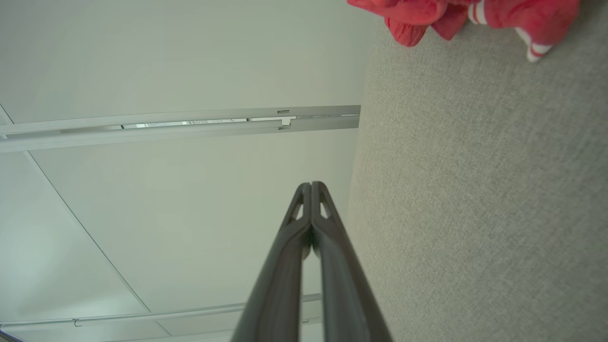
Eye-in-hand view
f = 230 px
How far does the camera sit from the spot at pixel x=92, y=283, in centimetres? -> In this image, the depth of the spot at pixel x=92, y=283 is roughly 80.6 cm.
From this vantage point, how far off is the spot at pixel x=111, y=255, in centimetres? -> The distance from the camera to the spot at pixel x=111, y=255 is 75.5 cm.
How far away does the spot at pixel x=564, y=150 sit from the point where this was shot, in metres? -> The range from the camera to the spot at pixel x=564, y=150 is 0.103 m.
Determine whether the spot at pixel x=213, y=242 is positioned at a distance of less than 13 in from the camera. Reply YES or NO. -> NO.
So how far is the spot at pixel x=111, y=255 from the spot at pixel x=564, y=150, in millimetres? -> The spot at pixel x=111, y=255 and the spot at pixel x=564, y=150 are 1038 mm apart.
